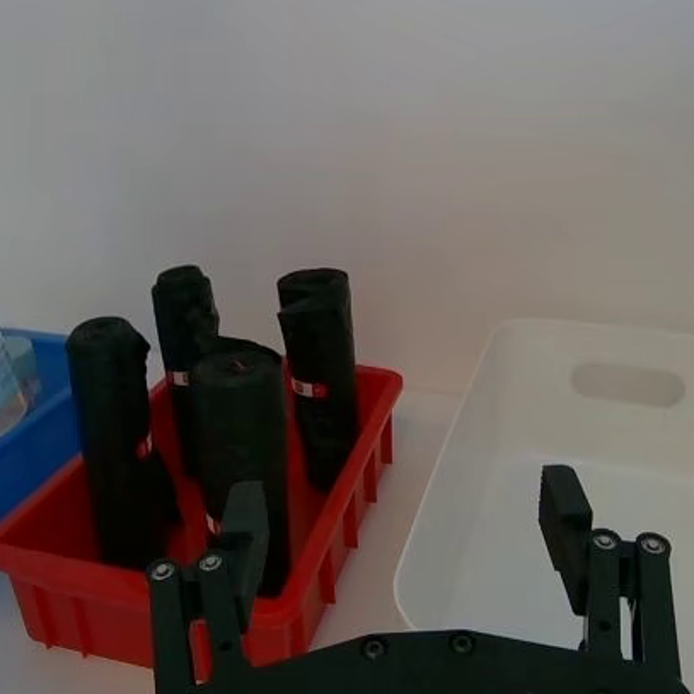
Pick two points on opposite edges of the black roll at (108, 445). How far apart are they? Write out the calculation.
Physical span ≈ 3.7 cm
Opposite edges: (82, 450), (149, 438)
Span in the image = √((149 − 82)² + (450 − 438)²) = 68 px
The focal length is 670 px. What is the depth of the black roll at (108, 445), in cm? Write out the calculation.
Depth = focal length × physical span ÷ span in the image = 670 × 3.7 ÷ 68 = 36.5 cm
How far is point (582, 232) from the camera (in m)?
0.53
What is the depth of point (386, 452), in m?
0.52
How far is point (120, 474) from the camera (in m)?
0.39
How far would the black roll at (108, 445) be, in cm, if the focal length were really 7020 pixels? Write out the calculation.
Depth = focal length × physical span ÷ span in the image = 7020 × 3.7 ÷ 68 = 382.0 cm
